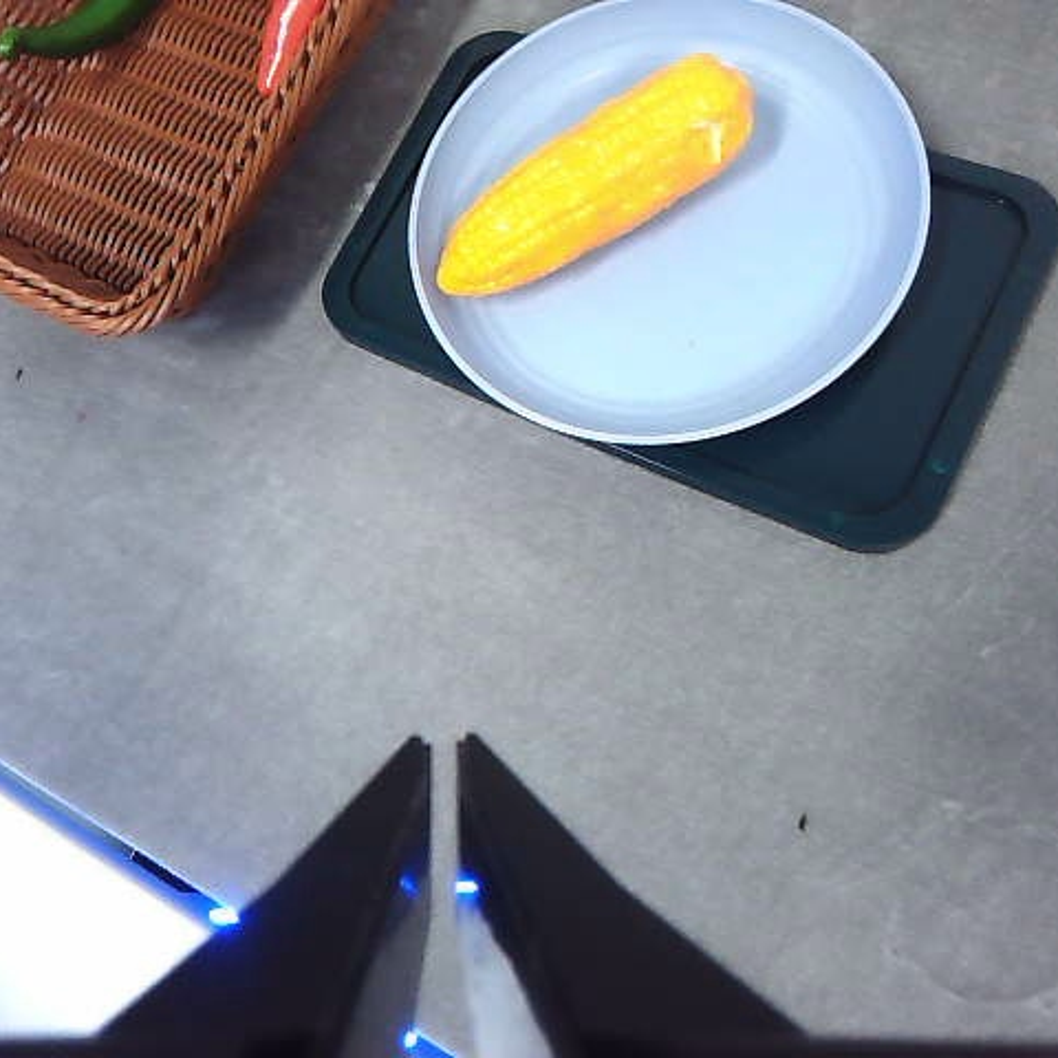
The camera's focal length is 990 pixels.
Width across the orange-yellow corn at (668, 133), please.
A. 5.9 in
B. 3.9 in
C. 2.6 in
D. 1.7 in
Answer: D
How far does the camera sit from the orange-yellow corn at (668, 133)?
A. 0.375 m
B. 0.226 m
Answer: A
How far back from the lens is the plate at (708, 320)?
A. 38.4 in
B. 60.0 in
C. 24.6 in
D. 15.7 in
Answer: D
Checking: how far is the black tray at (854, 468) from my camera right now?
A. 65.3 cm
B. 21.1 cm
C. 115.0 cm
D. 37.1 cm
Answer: D
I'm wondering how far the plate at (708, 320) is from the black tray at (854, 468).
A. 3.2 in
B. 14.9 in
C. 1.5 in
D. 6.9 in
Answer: A
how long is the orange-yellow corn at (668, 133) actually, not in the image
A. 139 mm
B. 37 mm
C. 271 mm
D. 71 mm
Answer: A
